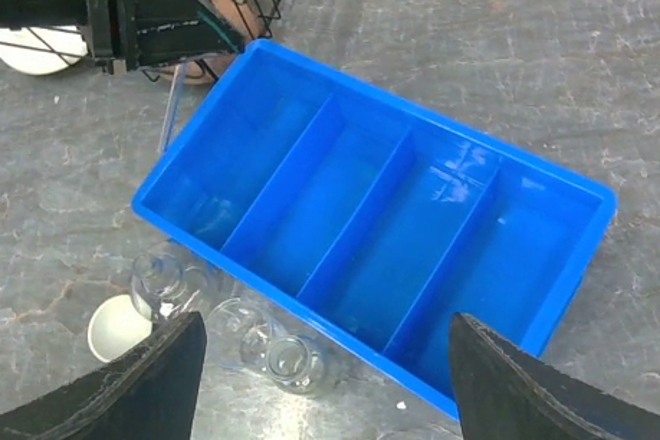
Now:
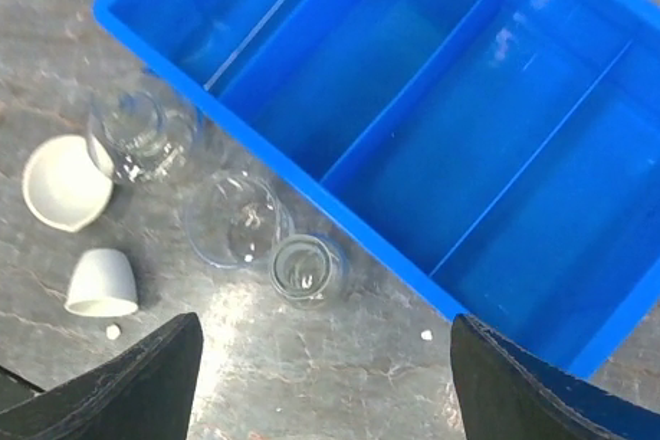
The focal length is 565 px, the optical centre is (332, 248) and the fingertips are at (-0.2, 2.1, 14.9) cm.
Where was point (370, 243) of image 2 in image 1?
[339, 338]
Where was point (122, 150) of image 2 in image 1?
[157, 297]
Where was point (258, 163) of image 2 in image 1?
[256, 294]
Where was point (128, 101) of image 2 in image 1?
[158, 262]
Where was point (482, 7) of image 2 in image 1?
[398, 160]
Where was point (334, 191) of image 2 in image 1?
[306, 303]
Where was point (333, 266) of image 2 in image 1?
[315, 357]
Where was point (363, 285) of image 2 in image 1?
[346, 374]
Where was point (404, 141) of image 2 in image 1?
[363, 261]
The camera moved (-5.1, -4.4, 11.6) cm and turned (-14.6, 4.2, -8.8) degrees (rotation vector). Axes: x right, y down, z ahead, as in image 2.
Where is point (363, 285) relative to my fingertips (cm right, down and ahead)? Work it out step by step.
Match in image 1: (346, 374)
Lens distortion: small
With the camera's turn undone = (346, 374) rotated by (14.6, -4.2, 8.8) degrees = (297, 226)
Shift in x = 297 - 363 = -66 px
Pixels from centre = 297 - 332 = -35 px
Depth = (focal length * move right - pixels from centre * move ahead) / shift = (565 * (-5.1) - (-35) * 11.6) / (-66) = (-2881.5 - (-406)) / (-66) = -2475.5 / (-66) = 37.5 cm
Right of the camera = (x - centre x) * depth / focal length = (363 - 332) * 37.5 / 565 = 2.1 cm
Down from the camera = (y - centre y) * depth / focal length = (285 - 248) * 37.5 / 565 = 2.5 cm
Offset = (right, down, depth) - fingertips = (2.1, 2.5, 37.5) - (-0.2, 2.1, 14.9) = (2.3, 0.4, 22.6) cm
Between the fingers? no
